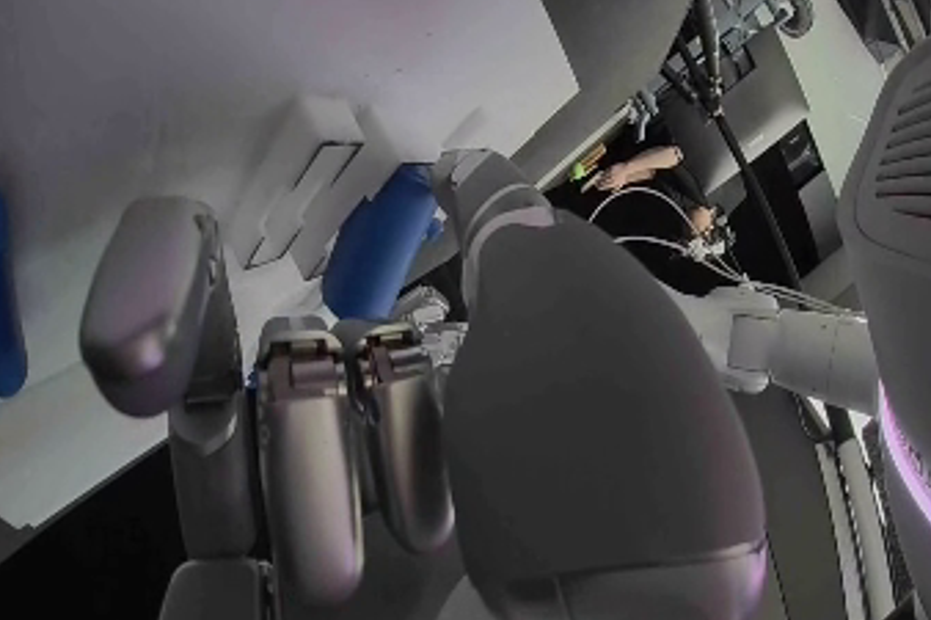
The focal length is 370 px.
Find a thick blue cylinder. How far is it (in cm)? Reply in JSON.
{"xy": [375, 246], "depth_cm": 13.5}
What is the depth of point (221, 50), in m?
0.061
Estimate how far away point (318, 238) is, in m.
0.137
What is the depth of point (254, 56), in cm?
6.9
